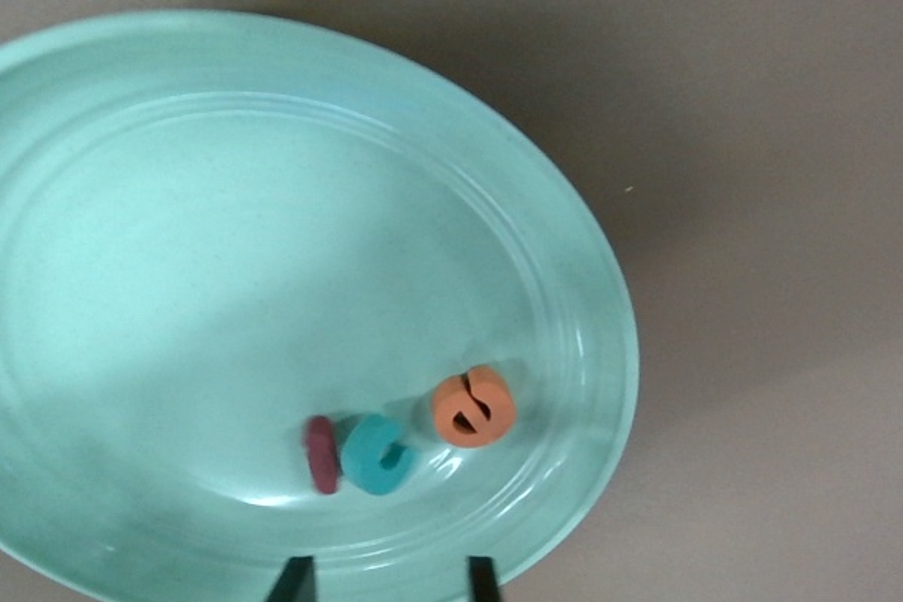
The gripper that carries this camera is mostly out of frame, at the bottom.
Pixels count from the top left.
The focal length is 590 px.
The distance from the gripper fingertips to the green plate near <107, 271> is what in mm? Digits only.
114
